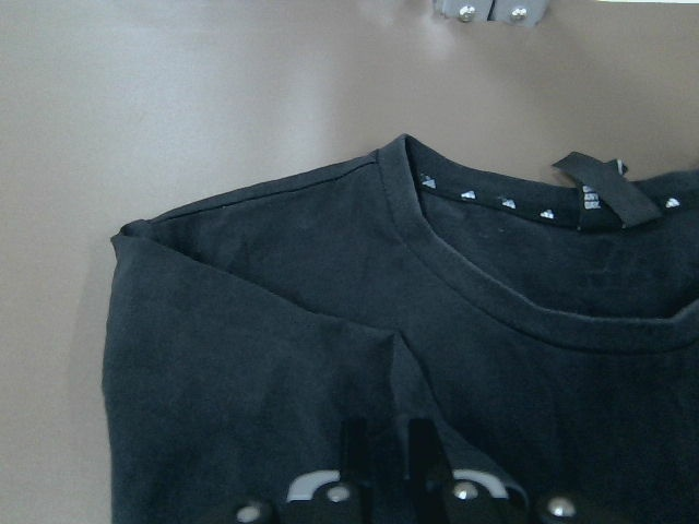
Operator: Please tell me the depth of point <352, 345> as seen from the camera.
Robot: 223 millimeters
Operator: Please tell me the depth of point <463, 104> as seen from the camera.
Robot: 300 millimeters
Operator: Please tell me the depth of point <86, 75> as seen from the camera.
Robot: 294 millimeters
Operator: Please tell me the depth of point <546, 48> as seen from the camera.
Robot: 324 millimeters
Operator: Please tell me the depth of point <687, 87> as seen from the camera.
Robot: 321 millimeters
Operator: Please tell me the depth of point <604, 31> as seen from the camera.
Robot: 335 millimeters
